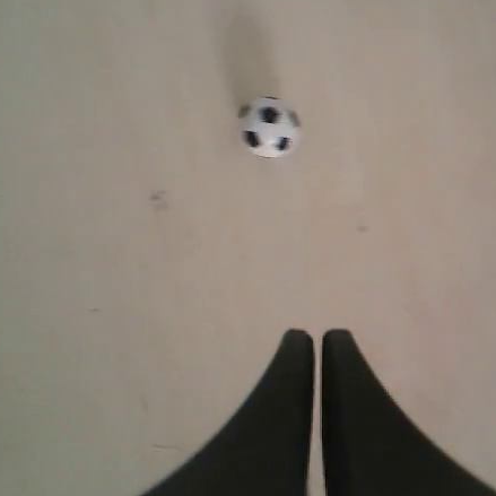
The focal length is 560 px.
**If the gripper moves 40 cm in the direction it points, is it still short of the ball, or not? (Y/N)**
N

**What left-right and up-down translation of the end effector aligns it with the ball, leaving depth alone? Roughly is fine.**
Left by 3 cm, up by 2 cm

